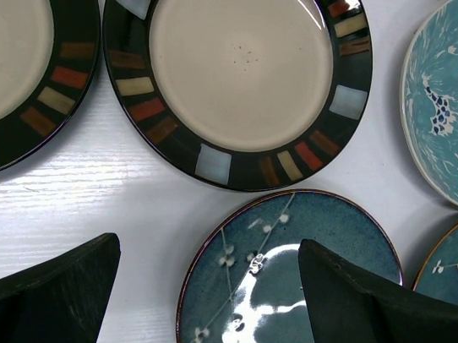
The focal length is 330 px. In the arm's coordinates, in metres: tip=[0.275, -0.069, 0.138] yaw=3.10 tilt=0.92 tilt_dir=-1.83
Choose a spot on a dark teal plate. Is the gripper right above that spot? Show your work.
Dark teal plate: pixel (454, 276)
Where the gripper would land: (170, 227)
Gap right in the image ≈ 0.291 m
Gap up in the image ≈ -0.053 m
Image right, in the arm's axes = (cos(yaw), sin(yaw)) = (cos(3.10), sin(3.10)) = (-0.999, 0.042)
Image up, in the arm's axes = (-sin(yaw), cos(yaw)) = (-0.042, -0.999)
Move = gap right × image right + gap up × image up = 0.291 × (-0.999, 0.042) + (-0.053) × (-0.042, -0.999) = (-0.288, 0.065) m
Goal = tip + move = (0.275, -0.069) + (-0.288, 0.065) = (-0.013, -0.004) m
Distance to move = √((-0.288)² + 0.065²) = 0.295 m
Lined up (within 0.02 m)? 0.295 ≥ 0.02, so no
